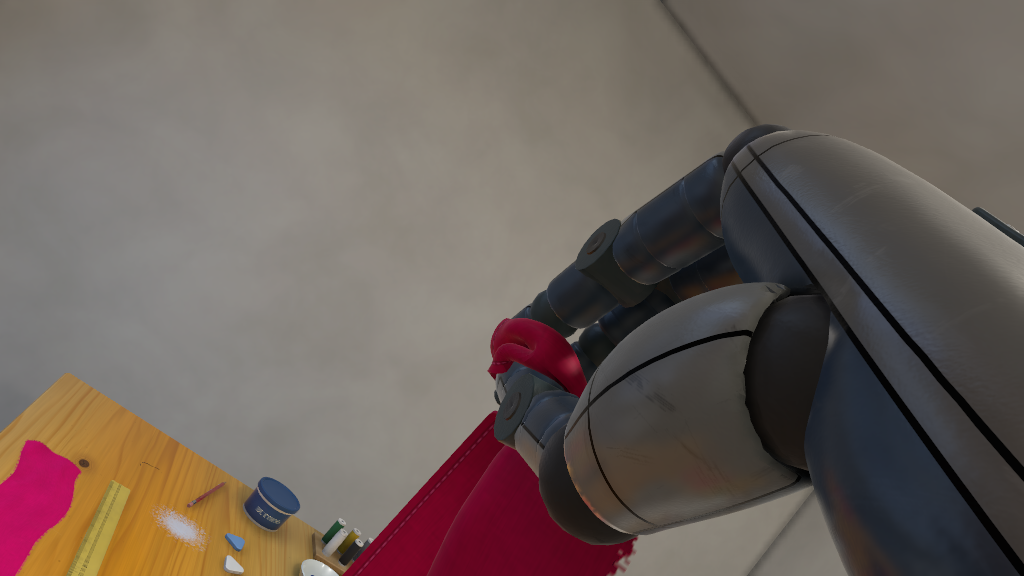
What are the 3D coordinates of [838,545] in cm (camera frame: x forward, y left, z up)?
(6.7, -3.3, -2.6)

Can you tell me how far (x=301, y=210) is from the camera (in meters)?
1.828

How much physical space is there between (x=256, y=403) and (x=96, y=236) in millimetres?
606

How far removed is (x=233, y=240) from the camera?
1784 mm

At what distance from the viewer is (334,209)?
73.09 inches

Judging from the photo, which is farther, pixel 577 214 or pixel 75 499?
pixel 577 214

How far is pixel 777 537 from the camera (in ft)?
8.593

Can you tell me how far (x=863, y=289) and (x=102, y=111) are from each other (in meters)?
1.943

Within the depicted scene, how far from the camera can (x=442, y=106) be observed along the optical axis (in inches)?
75.07

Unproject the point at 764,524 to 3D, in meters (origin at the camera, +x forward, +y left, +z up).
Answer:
(2.590, -1.004, -0.940)

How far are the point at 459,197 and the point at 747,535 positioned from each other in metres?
1.763

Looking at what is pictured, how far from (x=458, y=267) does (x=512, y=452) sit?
1852mm

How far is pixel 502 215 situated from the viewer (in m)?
2.022

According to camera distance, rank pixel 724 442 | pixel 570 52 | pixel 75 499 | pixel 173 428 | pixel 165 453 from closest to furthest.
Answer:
pixel 724 442 < pixel 75 499 < pixel 165 453 < pixel 173 428 < pixel 570 52

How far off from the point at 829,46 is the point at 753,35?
0.792 ft

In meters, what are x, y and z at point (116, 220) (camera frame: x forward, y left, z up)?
(1.685, 1.023, 0.175)

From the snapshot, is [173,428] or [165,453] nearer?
[165,453]

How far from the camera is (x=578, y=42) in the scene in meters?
2.009

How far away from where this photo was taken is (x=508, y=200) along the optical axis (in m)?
2.020

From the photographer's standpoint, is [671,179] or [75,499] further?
[671,179]

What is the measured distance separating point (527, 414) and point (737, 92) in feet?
7.500

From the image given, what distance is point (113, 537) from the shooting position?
3.052ft

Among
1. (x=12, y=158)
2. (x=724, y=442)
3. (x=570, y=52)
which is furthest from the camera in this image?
(x=570, y=52)
